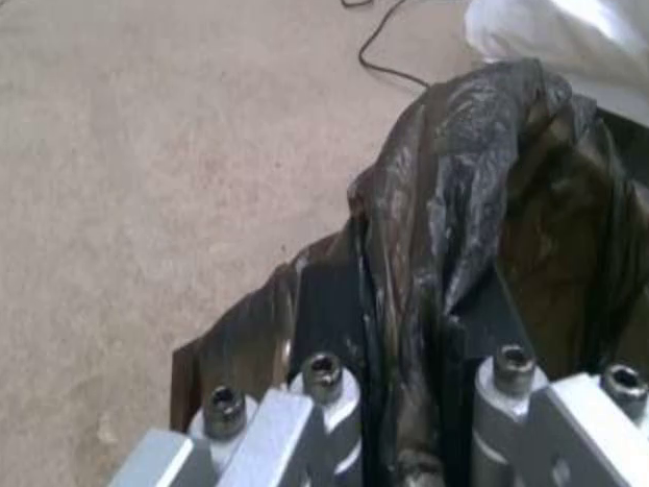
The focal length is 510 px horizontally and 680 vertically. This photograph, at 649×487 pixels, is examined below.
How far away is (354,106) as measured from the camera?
1.016m

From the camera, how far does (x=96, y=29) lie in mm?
1183

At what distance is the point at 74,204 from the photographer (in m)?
0.747

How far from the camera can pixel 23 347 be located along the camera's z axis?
22.60 inches

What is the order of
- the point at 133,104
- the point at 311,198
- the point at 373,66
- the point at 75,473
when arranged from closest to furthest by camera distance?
the point at 75,473 → the point at 311,198 → the point at 133,104 → the point at 373,66

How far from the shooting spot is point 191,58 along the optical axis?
1.110m

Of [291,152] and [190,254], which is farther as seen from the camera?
[291,152]

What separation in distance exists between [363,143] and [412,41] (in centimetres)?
46.0

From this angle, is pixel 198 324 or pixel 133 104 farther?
pixel 133 104

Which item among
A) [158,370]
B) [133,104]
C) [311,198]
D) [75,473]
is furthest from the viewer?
[133,104]

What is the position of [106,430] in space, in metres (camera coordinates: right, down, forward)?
(-0.215, 0.138, 0.514)

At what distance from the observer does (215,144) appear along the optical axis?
0.885 meters

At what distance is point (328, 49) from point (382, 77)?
6.39 inches

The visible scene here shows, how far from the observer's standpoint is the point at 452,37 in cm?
132.5

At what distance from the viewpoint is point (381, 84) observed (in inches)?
43.07

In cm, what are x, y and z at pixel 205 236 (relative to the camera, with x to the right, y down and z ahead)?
(-16.5, -0.7, 72.0)

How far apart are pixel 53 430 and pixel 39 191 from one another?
355mm

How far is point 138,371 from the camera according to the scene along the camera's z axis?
562 millimetres

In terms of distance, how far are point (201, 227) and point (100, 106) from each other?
36.3cm

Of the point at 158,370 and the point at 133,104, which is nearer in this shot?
the point at 158,370

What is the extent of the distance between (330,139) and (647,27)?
1.694 ft

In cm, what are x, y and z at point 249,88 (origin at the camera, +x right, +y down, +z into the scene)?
(-15.1, -23.5, 103.8)

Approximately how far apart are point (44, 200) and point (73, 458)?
0.366 m
